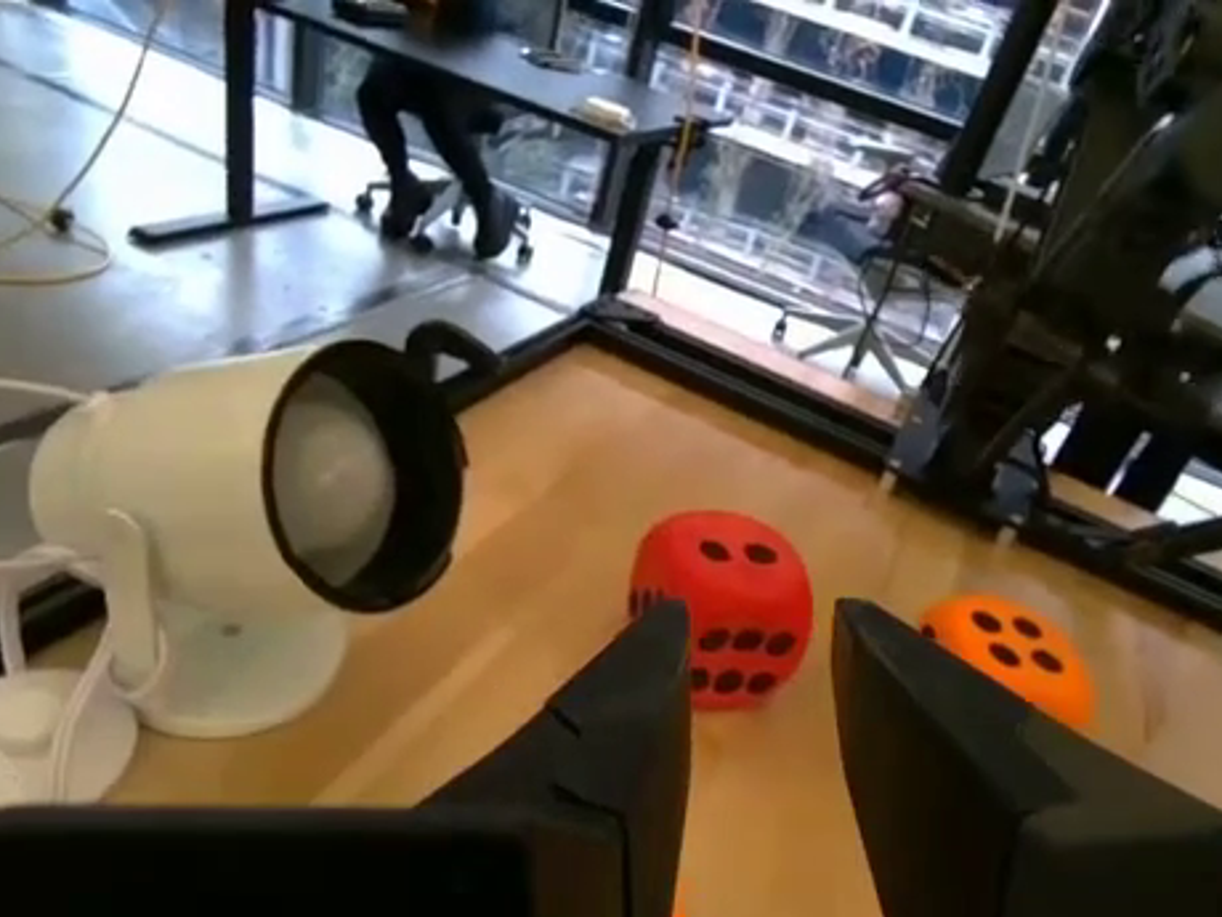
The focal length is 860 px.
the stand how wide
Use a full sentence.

The stand is approximately 16.0 centimeters in width.

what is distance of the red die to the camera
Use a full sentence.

The red die has a depth from the camera of 46.4 centimeters.

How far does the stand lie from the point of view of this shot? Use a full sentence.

The camera is separated from the stand by 32.2 centimeters.

